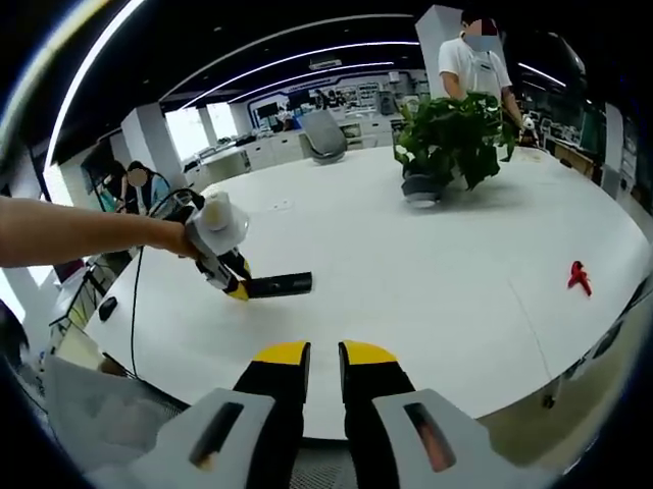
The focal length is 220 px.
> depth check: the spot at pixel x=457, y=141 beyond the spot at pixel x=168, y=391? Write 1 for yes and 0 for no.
1
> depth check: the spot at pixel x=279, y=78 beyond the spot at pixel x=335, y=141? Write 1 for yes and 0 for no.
1
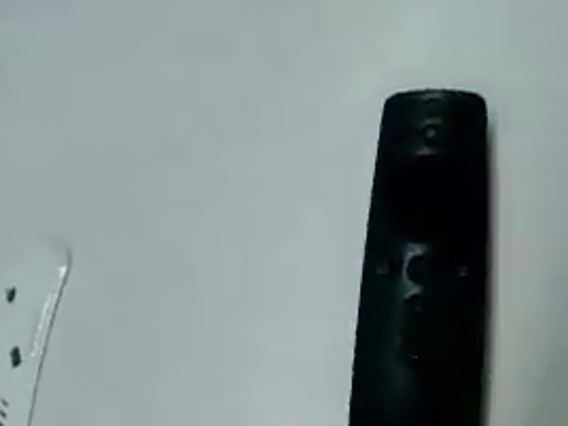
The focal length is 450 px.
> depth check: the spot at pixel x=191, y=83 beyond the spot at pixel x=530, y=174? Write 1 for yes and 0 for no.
1
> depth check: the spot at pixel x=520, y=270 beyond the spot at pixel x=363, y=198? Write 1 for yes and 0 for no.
0
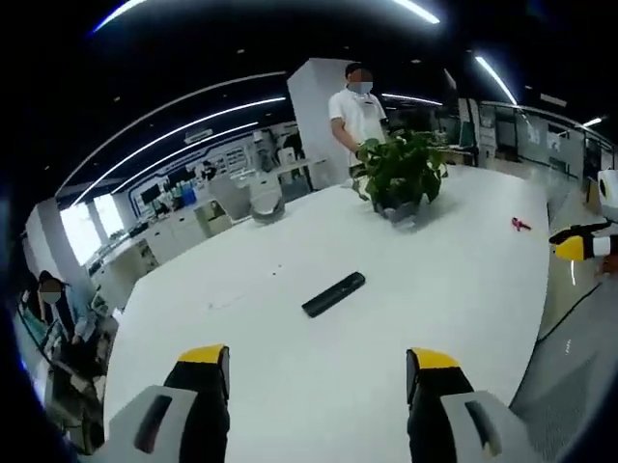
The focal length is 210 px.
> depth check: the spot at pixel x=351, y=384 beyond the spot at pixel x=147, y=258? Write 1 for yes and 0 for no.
0
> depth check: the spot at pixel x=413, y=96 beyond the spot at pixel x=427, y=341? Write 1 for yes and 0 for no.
1
